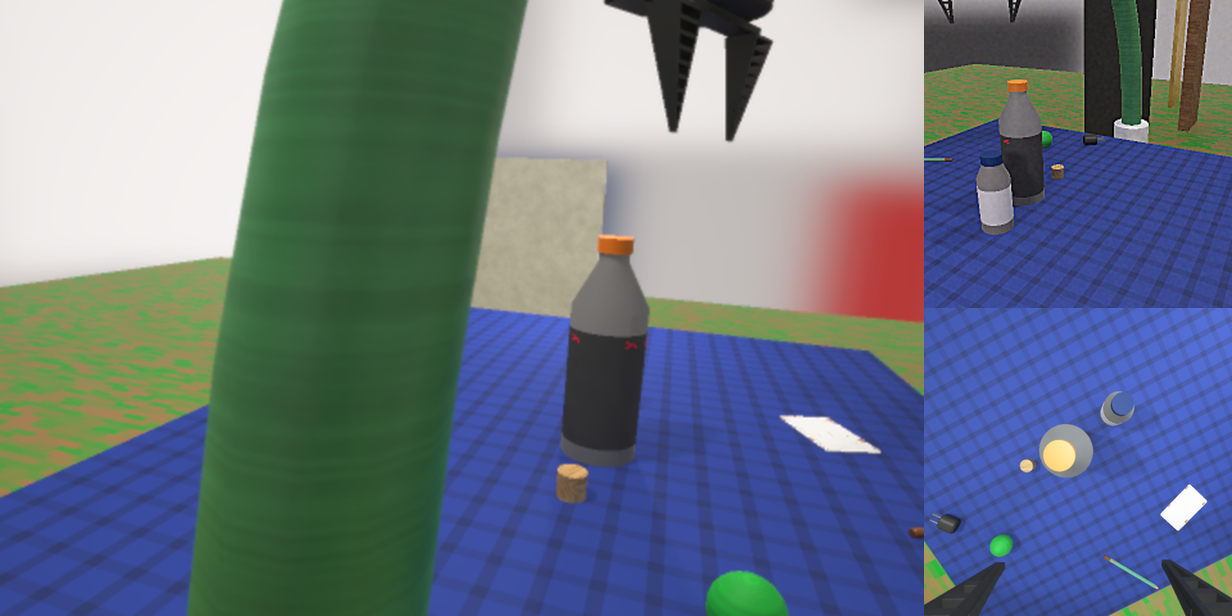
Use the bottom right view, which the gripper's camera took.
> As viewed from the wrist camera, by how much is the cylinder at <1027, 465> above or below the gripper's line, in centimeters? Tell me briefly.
2.2cm up in the wrist view.
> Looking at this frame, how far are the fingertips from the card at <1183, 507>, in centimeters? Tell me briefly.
Estimated at 35.0cm.
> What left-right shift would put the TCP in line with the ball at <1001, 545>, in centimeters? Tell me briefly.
That's 16.1cm left.
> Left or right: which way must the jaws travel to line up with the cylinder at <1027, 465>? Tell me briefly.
Pretty sure it's left.
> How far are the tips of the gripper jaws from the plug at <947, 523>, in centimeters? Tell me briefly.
37.7cm from the fingertips.
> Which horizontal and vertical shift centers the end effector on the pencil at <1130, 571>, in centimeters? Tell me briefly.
I'd say 8.7cm right and 20.7cm down.
